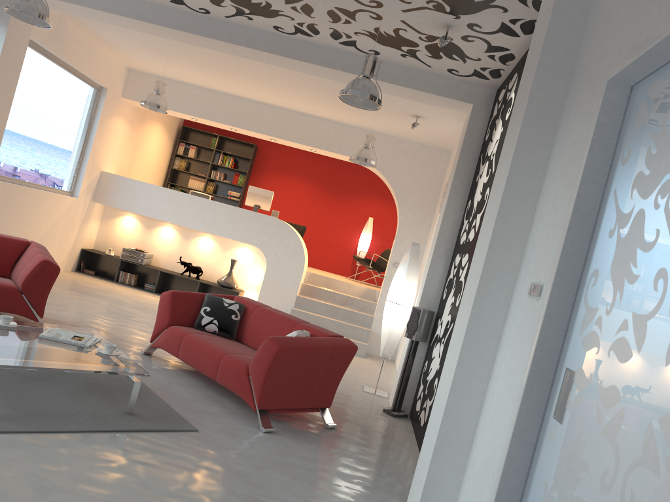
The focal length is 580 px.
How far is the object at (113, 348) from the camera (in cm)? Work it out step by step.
Opposite edges: (97, 347), (121, 352)
Physical span ~ 18.2 cm
Apparent span = sqrt((121 - 97)**2 + (352 - 347)**2) = 25 px
Distance from the camera = focal length * physical span / apparent span = 580 * 18.2 / 25 = 422.2 cm
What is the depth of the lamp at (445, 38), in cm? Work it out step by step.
Opposite edges: (449, 28), (438, 44)
Physical span ~ 16.4 cm
Apparent span = sqrt((449 - 438)**2 + (44 - 28)**2) = 19 px
Distance from the camera = focal length * physical span / apparent span = 580 * 16.4 / 19 = 500.6 cm
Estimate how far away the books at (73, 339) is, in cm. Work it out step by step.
Opposite edges: (43, 331), (96, 343)
Physical span ~ 40.3 cm
Apparent span = sqrt((96 - 43)**2 + (343 - 331)**2) = 54 px
Distance from the camera = focal length * physical span / apparent span = 580 * 40.3 / 54 = 432.9 cm
